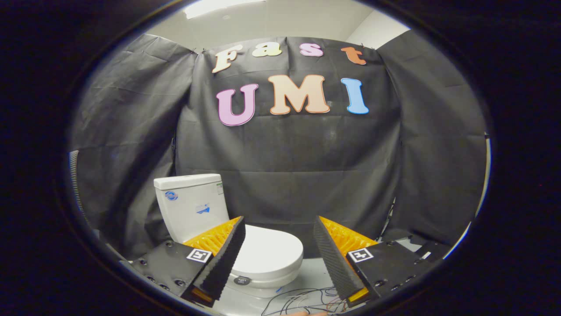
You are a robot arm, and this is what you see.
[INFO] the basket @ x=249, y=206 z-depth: Not found
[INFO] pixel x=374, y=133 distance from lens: 75.1cm
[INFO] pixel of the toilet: x=193, y=206
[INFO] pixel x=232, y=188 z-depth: 81.1cm
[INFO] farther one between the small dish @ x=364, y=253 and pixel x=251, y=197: Not found
